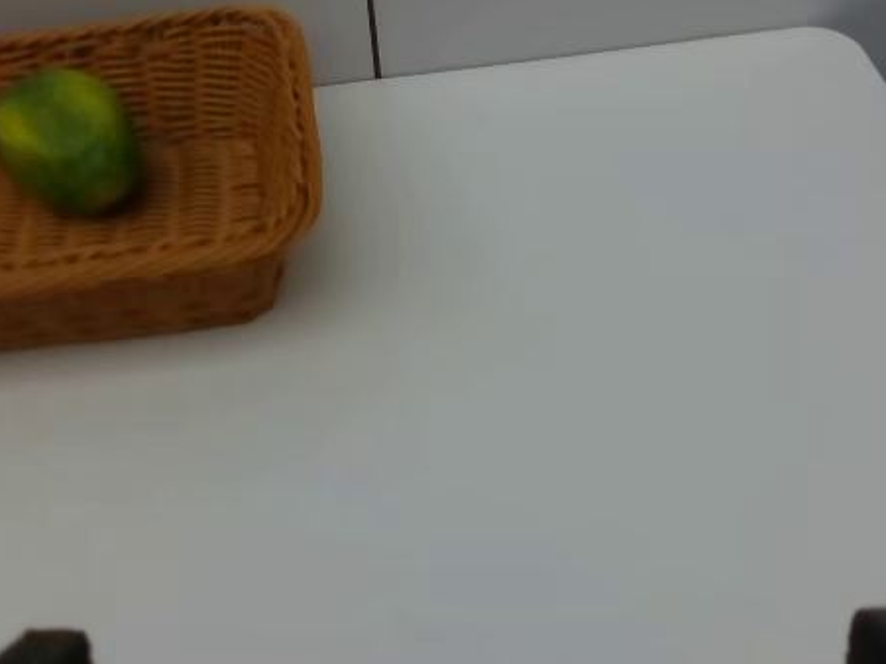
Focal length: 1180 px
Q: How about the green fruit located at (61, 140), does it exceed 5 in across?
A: no
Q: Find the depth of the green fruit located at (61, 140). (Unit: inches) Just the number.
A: 21.6
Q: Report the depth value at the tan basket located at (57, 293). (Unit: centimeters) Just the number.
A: 48.0
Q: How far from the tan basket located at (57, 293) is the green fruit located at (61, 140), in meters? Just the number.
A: 0.103
